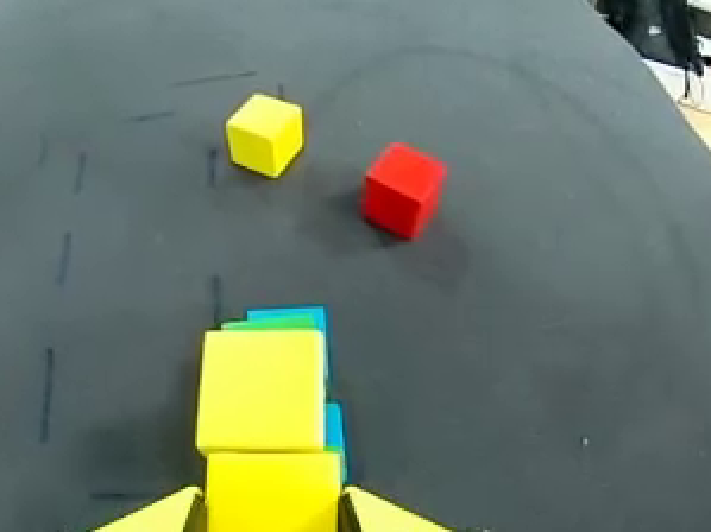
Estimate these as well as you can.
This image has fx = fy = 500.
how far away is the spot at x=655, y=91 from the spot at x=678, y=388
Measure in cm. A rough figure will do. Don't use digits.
Twenty-eight centimetres
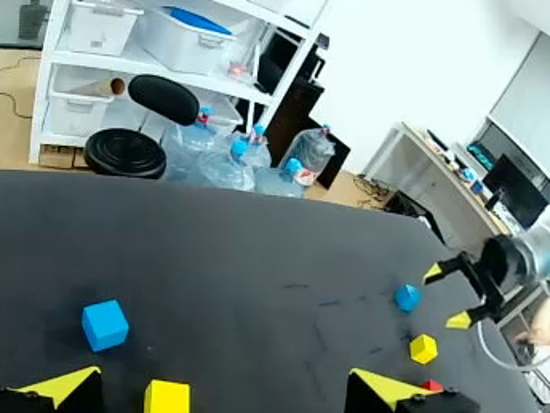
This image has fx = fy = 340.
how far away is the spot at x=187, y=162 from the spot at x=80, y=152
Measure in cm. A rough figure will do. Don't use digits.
Sixty-three centimetres
